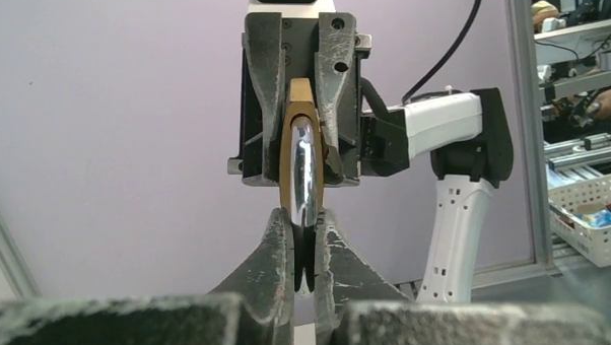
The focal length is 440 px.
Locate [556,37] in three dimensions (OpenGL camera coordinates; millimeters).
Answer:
(485, 262, -824)

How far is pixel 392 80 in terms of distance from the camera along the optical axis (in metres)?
0.758

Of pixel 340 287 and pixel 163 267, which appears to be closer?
pixel 340 287

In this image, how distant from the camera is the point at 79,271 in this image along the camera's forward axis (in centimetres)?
89.4

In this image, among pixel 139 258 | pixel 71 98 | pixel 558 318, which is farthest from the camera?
pixel 139 258

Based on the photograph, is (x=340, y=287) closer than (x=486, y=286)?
Yes

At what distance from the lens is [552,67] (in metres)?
0.869

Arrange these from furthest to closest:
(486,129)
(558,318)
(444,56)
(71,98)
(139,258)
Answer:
(139,258) → (71,98) → (444,56) → (486,129) → (558,318)

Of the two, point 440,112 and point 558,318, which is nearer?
point 558,318

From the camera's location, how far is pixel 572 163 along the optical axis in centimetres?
118.3

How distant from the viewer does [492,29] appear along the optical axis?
0.728m

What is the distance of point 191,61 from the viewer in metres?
0.760

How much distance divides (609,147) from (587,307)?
0.721m

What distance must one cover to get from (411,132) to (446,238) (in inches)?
7.13

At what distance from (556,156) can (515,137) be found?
0.555 m

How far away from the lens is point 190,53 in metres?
0.756

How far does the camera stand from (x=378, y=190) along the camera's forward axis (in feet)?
2.680

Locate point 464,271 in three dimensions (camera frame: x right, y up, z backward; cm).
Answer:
(19.0, -11.8, -52.0)

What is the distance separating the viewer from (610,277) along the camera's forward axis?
29.18 inches

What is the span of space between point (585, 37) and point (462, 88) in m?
0.293

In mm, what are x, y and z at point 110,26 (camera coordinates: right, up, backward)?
(-336, 250, -747)

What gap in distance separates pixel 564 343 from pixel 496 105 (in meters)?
0.533

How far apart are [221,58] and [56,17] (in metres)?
0.290
